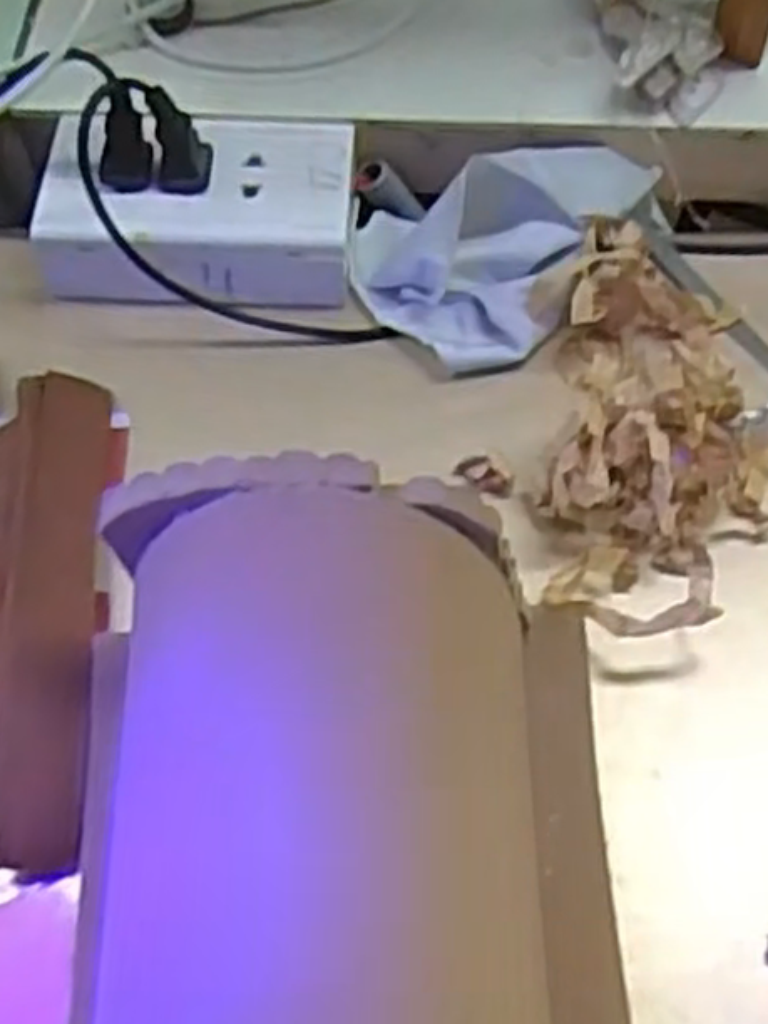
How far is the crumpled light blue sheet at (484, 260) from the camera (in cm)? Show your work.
Edges: (607, 146), (448, 373)
Actual size ≈ 11.1 cm
Size in the image = √((607 − 448)² + (373 − 146)²) = 277 px
Focal length ≈ 1190 px
Depth = focal length × actual size / size in the image = 1190 × 11.1 / 277 = 47.7 cm
